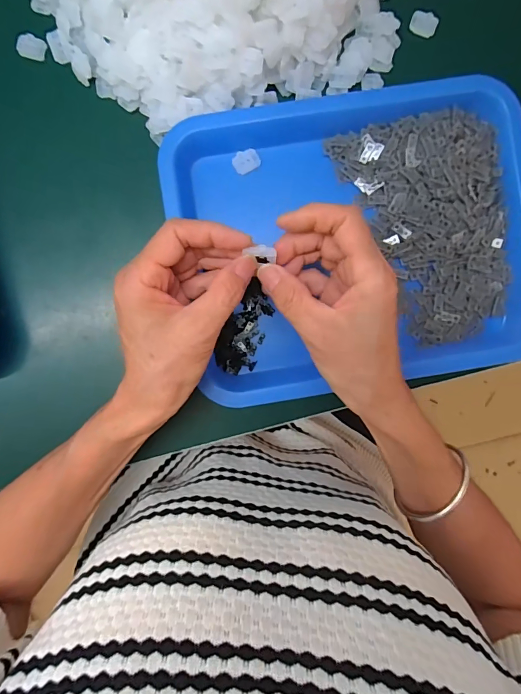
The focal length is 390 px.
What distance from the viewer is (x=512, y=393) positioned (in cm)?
105.9

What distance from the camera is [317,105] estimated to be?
299 millimetres

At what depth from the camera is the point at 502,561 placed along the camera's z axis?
29.0cm

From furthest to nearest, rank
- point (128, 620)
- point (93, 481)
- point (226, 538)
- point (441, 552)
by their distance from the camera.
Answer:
point (441, 552) > point (93, 481) > point (226, 538) > point (128, 620)

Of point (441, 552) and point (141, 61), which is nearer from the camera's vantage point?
point (141, 61)

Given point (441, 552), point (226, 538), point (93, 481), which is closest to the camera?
point (226, 538)

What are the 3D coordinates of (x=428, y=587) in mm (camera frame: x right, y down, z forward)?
(94, 134, 229)

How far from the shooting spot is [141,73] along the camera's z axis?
0.273m

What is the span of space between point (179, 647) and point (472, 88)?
0.414 meters

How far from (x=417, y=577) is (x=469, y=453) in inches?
39.66

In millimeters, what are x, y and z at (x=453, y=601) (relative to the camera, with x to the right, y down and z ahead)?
(109, 143, 233)

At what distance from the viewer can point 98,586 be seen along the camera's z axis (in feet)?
0.715

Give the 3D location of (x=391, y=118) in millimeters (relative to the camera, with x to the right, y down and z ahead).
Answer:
(106, -185, 303)

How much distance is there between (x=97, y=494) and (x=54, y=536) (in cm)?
4.1

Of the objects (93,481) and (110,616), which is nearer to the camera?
(110,616)

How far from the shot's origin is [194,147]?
0.952 ft

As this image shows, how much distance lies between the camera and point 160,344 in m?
0.220

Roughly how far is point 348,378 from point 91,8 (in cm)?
32.6

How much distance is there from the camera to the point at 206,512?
24.7cm

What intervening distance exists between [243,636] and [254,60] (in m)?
0.356

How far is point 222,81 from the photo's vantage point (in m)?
0.285

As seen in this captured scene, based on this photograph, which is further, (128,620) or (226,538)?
(226,538)

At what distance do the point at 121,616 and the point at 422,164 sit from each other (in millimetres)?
357
